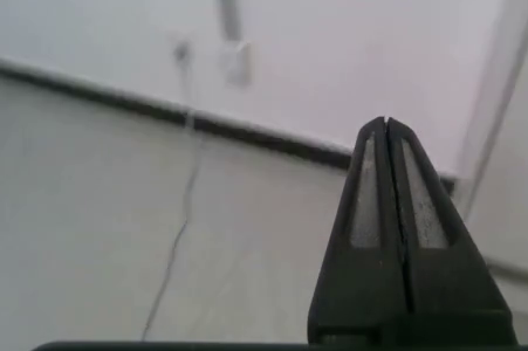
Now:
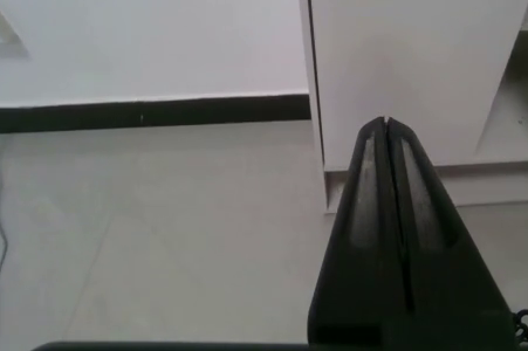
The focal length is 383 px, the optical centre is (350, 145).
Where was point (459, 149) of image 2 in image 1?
out of view
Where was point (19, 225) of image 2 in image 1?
[202, 207]
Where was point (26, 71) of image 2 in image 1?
[244, 95]
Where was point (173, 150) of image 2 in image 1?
[324, 185]
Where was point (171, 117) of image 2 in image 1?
[330, 158]
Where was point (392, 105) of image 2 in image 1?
out of view
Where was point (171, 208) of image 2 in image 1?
[312, 234]
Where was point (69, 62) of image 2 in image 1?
[276, 97]
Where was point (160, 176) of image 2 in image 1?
[310, 203]
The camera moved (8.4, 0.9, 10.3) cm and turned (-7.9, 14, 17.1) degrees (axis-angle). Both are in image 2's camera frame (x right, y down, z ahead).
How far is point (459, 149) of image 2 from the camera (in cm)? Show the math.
In image 1: out of view, so can't triangulate
Estimated depth ~ 53.5 cm
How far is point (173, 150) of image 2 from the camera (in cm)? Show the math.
In image 1: (324, 185)
Lens distortion: small
With the camera's turn undone = (324, 185) rotated by (7.9, -14, -17.1) degrees = (234, 154)
Disparity in x = 234 - 173 = 61 px
Pixels from centre = 234 - 350 = -116 px
Depth = (focal length * move right - pixels from centre * move ahead) / disparity = (383 * 8.4 - (-116) * 10.3) / 61 = (3217.2 - (-1194.8)) / 61 = 4412 / 61 = 72.3 cm
